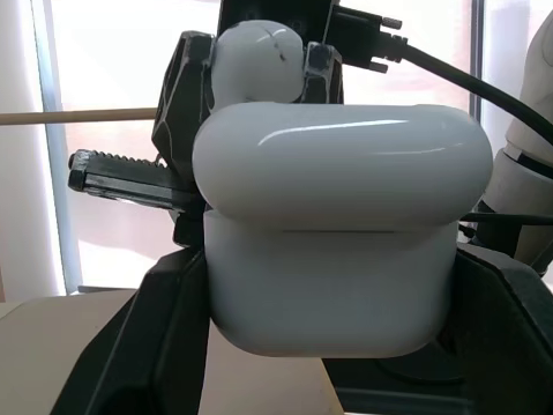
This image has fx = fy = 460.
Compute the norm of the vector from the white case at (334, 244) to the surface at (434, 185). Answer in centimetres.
Approx. 2.1 centimetres
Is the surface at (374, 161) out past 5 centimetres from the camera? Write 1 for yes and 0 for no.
1
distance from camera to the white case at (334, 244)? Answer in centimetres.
Approx. 8.2 centimetres
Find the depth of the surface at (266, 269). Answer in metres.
Approx. 0.084 metres
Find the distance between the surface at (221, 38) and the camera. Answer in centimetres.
Approx. 11.1 centimetres
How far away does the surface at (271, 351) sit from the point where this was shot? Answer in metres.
Approx. 0.088 metres
